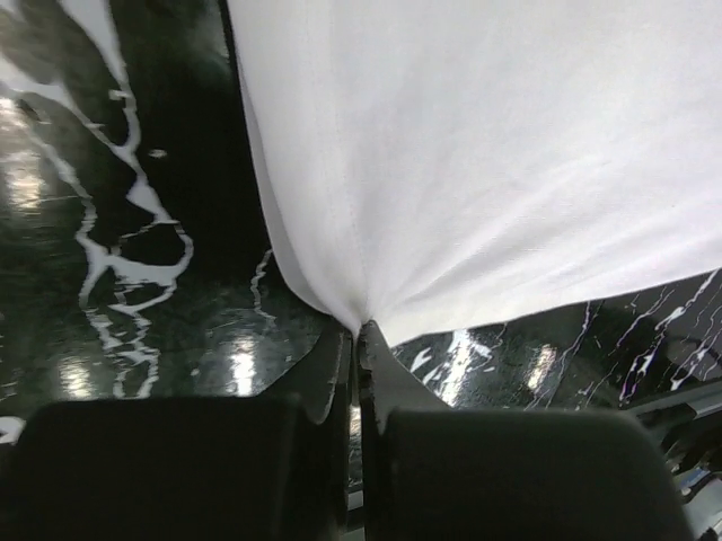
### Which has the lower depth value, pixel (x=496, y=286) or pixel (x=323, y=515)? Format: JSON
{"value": "pixel (x=323, y=515)"}

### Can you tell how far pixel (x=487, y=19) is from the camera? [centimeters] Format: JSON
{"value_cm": 12.1}

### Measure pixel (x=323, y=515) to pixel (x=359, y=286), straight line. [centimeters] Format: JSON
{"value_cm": 9.3}

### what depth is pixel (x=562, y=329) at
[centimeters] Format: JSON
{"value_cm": 21.8}

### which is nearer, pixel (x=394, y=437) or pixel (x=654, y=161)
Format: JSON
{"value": "pixel (x=394, y=437)"}

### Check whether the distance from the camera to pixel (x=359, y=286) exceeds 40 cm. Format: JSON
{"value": false}

